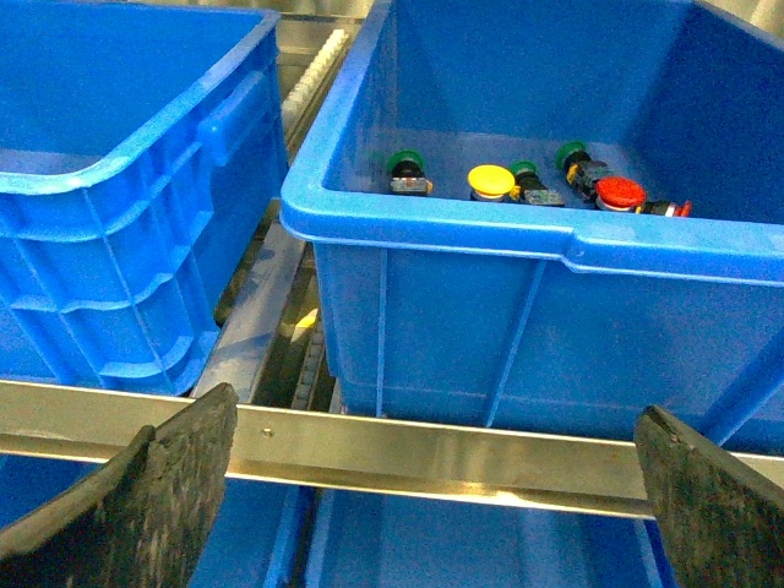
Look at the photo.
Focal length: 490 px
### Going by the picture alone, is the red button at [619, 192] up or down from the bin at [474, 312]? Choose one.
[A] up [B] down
[A]

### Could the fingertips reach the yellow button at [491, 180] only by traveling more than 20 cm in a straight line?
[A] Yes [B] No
[A]

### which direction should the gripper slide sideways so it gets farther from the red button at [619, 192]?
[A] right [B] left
[B]

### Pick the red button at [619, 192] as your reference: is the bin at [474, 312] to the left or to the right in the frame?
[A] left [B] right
[A]

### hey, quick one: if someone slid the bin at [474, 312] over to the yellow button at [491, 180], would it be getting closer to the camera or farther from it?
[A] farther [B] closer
[A]

